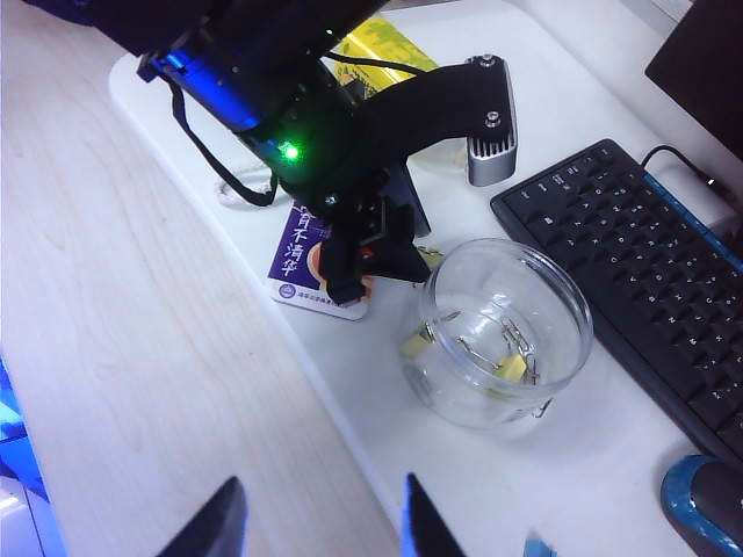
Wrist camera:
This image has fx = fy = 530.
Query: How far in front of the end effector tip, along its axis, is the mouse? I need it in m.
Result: The forward distance from the fingertips along the gripper's axis to the mouse is 0.138 meters.
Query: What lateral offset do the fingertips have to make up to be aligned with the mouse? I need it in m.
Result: To line the gripper up with the mouse, it needs to move 0.193 meters to the right.
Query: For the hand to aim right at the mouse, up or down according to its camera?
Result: For the jaws to point directly at the mouse, the camera frame direction is down.
